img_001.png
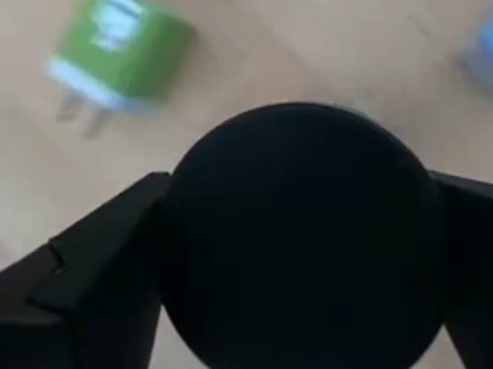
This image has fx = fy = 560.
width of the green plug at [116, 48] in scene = 0.044 m
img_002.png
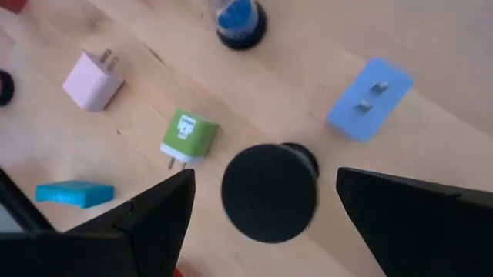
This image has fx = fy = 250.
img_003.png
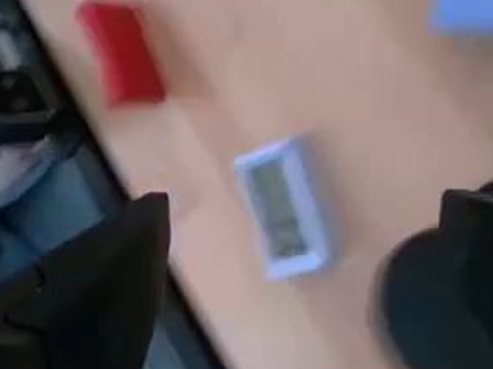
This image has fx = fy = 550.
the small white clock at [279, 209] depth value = 0.268 m
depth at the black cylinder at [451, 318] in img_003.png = 0.139 m
